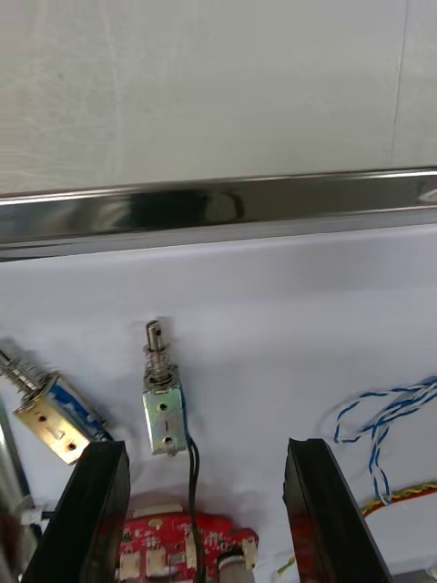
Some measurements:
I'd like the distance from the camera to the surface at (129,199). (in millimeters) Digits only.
90

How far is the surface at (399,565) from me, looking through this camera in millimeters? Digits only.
205

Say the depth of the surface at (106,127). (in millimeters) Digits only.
111

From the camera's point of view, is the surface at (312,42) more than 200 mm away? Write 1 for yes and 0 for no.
0

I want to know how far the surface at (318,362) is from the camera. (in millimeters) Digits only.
149

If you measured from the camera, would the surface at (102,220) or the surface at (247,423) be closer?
surface at (102,220)

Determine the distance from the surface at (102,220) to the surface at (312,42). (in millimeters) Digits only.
87

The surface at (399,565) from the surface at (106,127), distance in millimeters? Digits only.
272

